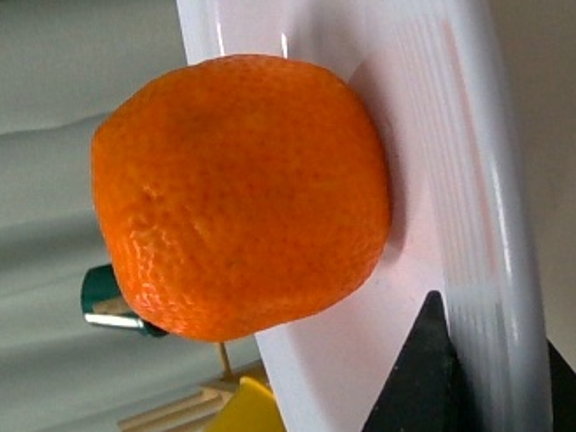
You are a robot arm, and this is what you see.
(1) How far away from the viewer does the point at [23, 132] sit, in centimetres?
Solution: About 44.3 centimetres.
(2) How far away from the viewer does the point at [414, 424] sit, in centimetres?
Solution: About 7.4 centimetres.
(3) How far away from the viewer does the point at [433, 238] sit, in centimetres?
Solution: About 13.7 centimetres.
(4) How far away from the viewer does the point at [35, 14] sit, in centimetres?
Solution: About 37.3 centimetres.
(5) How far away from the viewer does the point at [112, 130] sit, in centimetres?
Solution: About 14.6 centimetres.
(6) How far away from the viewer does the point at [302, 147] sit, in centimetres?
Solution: About 13.9 centimetres.
